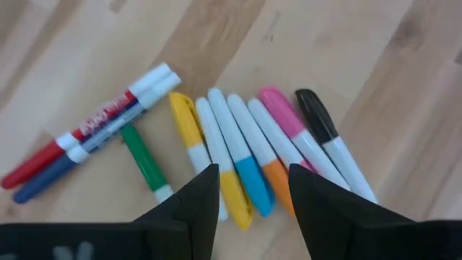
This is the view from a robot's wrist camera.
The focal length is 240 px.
- Going to the yellow-capped marker near <182, 104> after the orange marker near <275, 170>, would the gripper head left or right?
A) left B) right
- A
- If you scanned the image starting at its right edge, which would you reach last, the yellow-capped marker near <182, 104> or the blue-capped marker near <258, 191>?
A) the blue-capped marker B) the yellow-capped marker
- B
- Where would the green marker near <148, 166> land, bottom or top, once the image is given a quarter-turn clockwise?
A) bottom B) top
- B
- With left and right reversed by mistake, which of the blue-capped marker near <258, 191> or the green marker near <148, 166> would be picked as 'the one on the right'?
A) the blue-capped marker B) the green marker
- B
